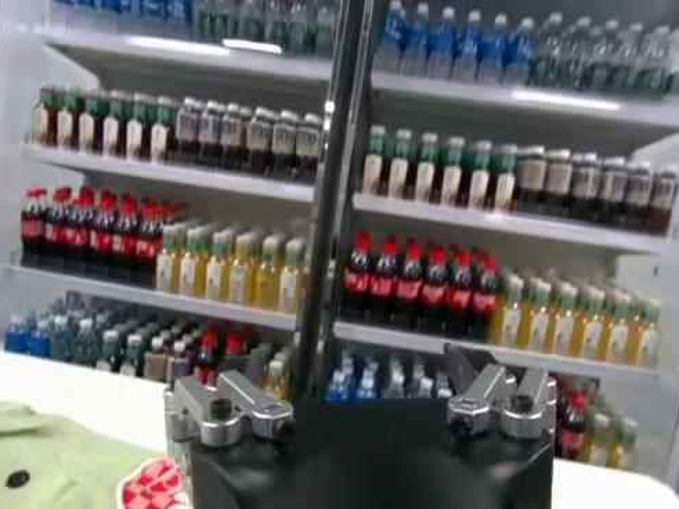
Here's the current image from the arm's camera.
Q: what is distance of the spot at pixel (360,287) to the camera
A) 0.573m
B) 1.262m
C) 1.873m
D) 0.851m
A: B
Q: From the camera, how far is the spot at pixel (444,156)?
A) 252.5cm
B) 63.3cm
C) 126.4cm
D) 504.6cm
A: C
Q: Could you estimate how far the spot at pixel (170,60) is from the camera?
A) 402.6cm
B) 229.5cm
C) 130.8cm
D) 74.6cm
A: C
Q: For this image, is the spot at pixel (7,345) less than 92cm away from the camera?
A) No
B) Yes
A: A
